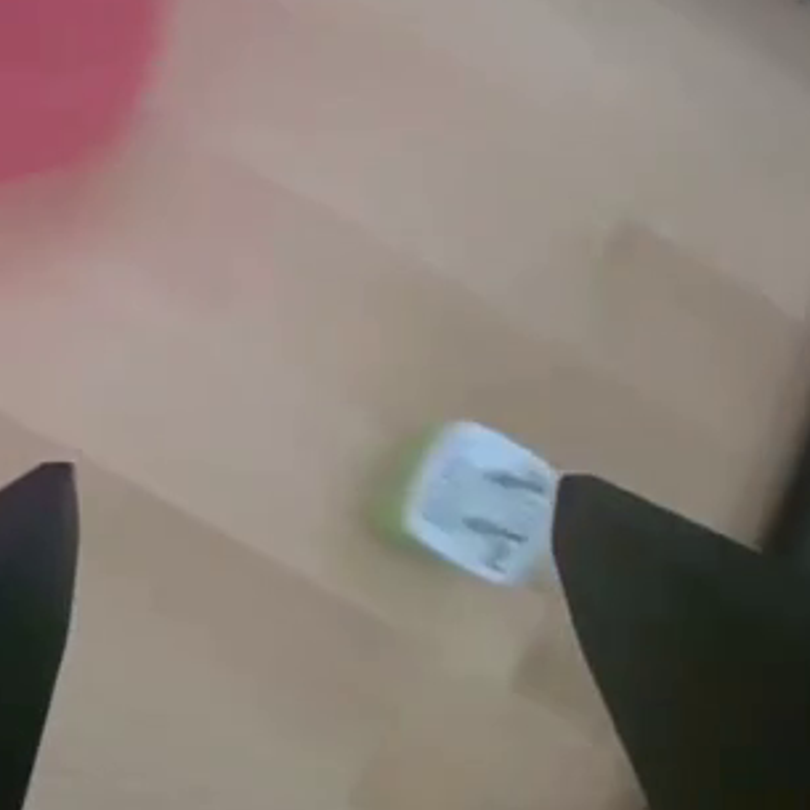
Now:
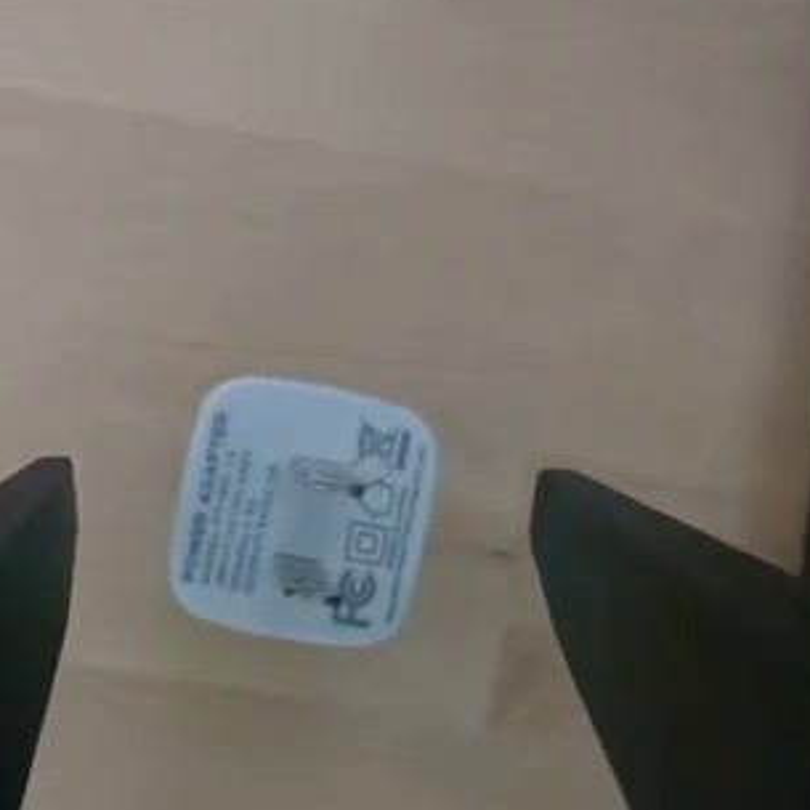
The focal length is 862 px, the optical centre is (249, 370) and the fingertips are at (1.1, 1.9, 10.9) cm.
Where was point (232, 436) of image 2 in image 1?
[453, 448]
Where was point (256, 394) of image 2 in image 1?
[471, 430]
